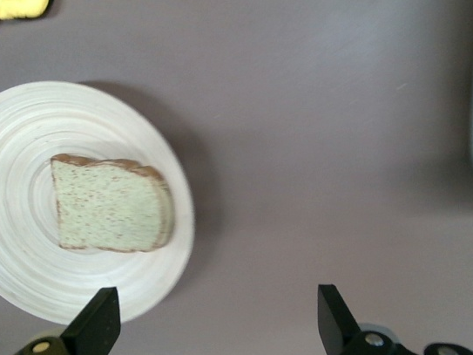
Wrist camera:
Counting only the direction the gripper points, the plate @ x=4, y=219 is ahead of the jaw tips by 10.0 inches.
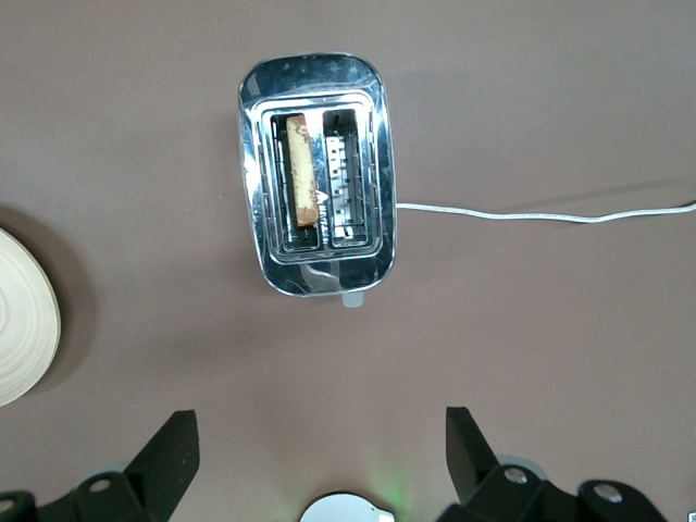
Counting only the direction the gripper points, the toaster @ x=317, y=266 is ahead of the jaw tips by 11.5 inches.
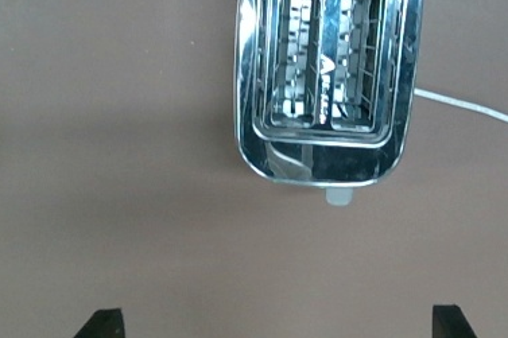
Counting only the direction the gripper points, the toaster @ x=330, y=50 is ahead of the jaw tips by 11.3 inches.
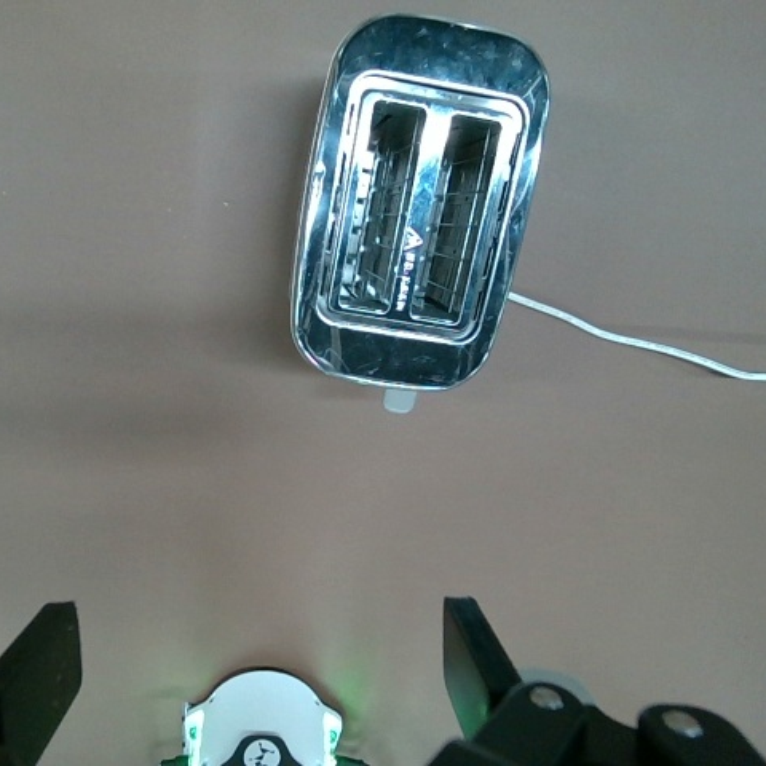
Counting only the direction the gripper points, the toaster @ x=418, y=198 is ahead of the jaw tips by 10.7 inches.
